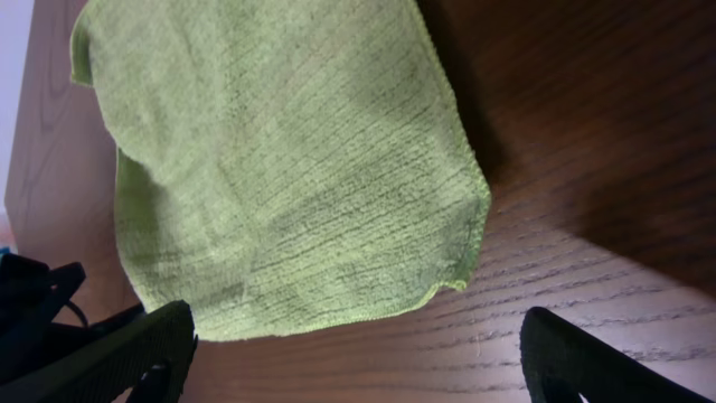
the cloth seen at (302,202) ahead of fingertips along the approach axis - 0.093 metres
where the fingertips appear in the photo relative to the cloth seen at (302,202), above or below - below
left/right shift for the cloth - 0.027 metres to the left
